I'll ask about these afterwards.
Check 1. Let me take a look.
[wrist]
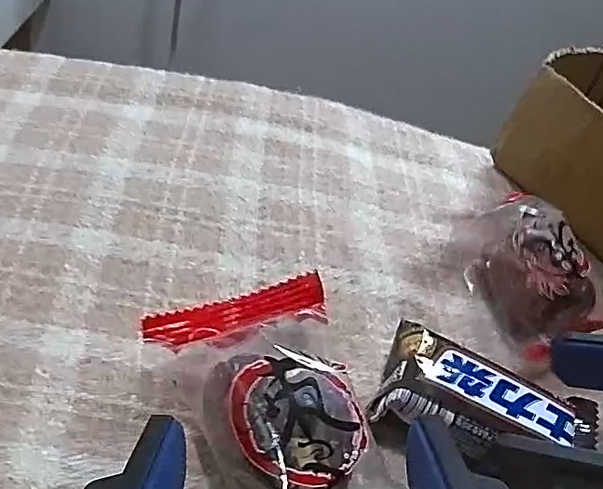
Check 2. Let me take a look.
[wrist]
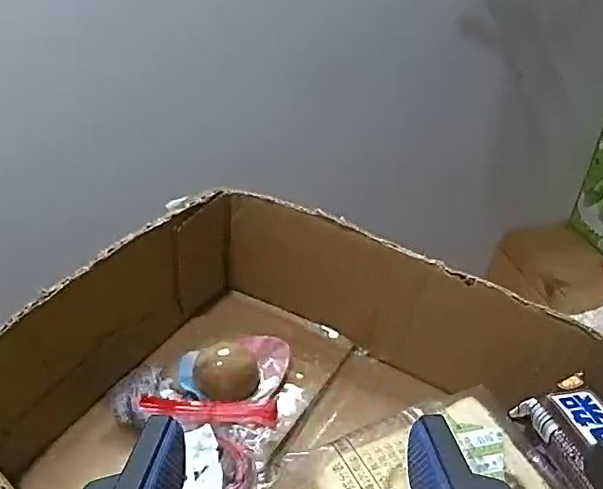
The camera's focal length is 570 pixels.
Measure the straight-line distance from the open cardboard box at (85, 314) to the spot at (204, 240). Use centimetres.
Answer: About 7.2 centimeters
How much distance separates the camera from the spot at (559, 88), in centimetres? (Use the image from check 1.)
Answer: About 23.4 centimeters
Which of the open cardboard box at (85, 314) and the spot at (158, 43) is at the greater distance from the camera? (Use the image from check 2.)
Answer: The spot at (158, 43)
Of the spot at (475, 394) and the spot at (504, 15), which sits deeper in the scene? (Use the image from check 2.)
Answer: The spot at (504, 15)
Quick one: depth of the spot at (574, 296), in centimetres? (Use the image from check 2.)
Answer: About 71.4 centimeters
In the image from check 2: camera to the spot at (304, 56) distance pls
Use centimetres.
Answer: About 55.6 centimeters
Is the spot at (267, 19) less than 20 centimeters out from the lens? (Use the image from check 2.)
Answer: No
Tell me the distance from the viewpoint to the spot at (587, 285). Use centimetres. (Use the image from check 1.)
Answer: About 18.5 centimeters
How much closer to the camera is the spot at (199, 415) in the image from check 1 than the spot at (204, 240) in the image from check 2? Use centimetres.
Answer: 12.5 centimeters
